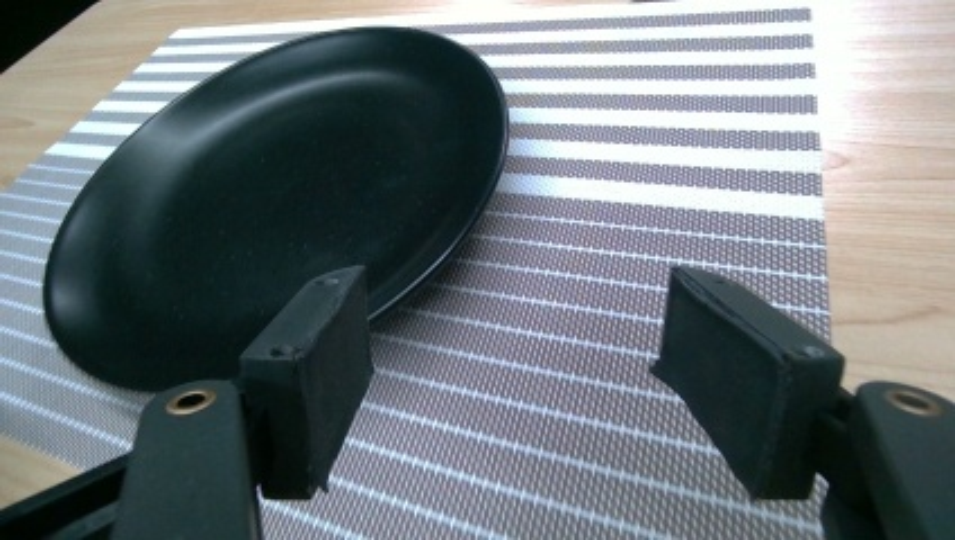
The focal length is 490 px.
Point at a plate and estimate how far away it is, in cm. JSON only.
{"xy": [316, 167], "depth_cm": 24.4}
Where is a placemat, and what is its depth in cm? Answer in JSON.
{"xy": [521, 439], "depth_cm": 15.1}
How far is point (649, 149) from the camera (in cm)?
20.8
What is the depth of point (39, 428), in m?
0.197
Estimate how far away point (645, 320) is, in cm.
16.4
